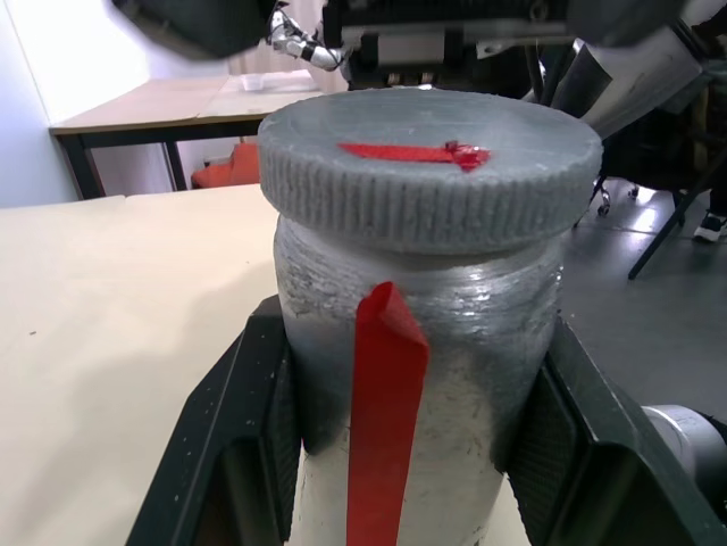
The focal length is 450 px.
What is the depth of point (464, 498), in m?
0.07
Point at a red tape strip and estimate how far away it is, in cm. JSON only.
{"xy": [379, 514], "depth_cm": 7.3}
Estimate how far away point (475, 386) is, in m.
0.06
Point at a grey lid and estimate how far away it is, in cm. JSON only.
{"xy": [528, 193], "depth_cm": 5.4}
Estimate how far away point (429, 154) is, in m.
0.06
